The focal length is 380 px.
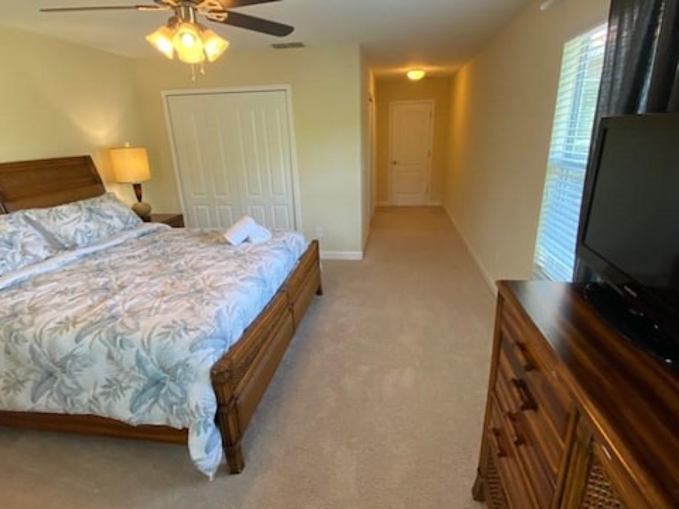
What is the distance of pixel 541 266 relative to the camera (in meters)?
2.58

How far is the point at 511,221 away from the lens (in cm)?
326

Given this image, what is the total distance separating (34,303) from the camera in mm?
1962

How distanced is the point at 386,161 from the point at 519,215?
200 inches

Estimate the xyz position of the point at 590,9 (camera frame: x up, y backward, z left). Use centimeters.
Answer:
(127, -199, -131)

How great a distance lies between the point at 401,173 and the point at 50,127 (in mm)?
5859

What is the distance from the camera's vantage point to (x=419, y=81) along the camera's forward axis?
7.20m

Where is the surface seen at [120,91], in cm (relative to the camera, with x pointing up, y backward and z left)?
(178, -420, 238)

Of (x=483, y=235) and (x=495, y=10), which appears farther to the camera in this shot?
(x=483, y=235)

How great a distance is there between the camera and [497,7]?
9.61 ft

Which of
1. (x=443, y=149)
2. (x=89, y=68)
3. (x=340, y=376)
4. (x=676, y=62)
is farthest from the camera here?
(x=443, y=149)

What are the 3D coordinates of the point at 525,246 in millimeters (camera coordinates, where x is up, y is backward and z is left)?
(58, -2879, -1396)

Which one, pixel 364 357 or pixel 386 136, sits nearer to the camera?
pixel 364 357

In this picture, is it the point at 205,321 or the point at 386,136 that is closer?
the point at 205,321

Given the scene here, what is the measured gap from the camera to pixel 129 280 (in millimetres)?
2267

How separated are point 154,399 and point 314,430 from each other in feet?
2.67

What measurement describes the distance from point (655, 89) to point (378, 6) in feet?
6.91

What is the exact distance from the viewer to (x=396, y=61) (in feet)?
17.1

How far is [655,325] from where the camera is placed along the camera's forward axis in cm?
102

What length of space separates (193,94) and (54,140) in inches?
61.8

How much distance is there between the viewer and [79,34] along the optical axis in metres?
3.35

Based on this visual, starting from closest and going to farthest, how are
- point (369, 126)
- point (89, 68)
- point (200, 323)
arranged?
point (200, 323)
point (89, 68)
point (369, 126)

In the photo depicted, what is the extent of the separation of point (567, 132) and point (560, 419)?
77.7 inches
